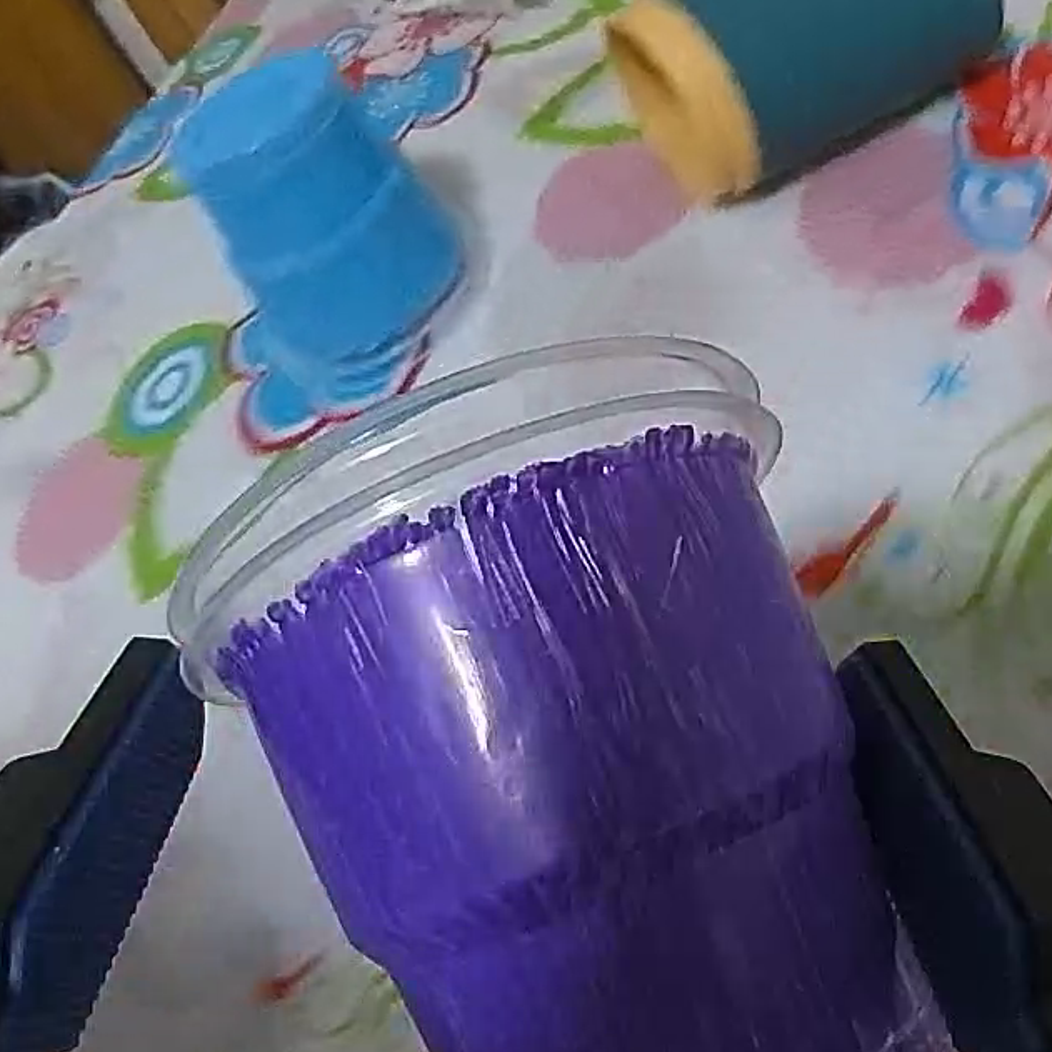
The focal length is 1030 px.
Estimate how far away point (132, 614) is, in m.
0.28
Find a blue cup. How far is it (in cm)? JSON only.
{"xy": [342, 250], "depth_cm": 27.4}
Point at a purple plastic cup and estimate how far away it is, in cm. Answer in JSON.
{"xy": [519, 649], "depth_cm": 9.0}
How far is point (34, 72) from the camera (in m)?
0.87
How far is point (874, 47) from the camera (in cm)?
25.7
